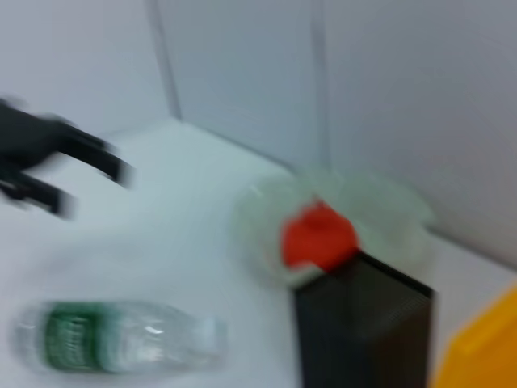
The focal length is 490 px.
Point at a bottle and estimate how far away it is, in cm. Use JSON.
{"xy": [108, 337], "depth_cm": 40.4}
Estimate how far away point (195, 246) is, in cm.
59.5
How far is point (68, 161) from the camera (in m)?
0.84
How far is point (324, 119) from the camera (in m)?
0.65
